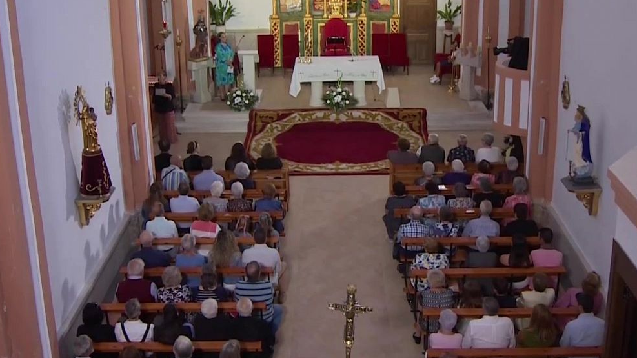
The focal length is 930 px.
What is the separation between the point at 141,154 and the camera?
477 inches

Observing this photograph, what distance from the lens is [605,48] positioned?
30.4ft

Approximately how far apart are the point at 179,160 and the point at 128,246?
1496mm

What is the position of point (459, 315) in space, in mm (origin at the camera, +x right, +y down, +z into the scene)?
(1353, 1301, 8936)

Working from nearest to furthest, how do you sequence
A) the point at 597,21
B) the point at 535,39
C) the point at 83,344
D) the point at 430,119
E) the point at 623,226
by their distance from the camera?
the point at 623,226 → the point at 83,344 → the point at 597,21 → the point at 535,39 → the point at 430,119

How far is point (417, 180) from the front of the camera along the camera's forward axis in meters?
12.9

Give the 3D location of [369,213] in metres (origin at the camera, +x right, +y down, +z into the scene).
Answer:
(0.72, 0.49, 13.17)

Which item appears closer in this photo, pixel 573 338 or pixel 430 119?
pixel 573 338

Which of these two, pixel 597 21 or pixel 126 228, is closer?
pixel 597 21

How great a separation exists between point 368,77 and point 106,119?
7.79 metres

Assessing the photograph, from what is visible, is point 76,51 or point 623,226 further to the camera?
point 76,51

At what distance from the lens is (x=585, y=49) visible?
10048mm

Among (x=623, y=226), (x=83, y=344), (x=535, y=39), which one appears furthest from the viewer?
(x=535, y=39)

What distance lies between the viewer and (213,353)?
28.8 feet

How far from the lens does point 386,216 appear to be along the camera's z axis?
38.8ft

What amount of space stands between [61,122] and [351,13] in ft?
41.0

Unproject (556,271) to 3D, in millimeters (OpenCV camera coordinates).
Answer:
(2499, 967, 9774)

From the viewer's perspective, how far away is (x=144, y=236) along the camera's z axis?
10179 millimetres

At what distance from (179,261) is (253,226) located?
1.70 metres

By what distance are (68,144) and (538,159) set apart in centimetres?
591

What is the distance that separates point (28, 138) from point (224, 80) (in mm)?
10720

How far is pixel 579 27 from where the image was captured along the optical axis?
33.6 ft

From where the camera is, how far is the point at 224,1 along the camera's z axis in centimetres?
2060
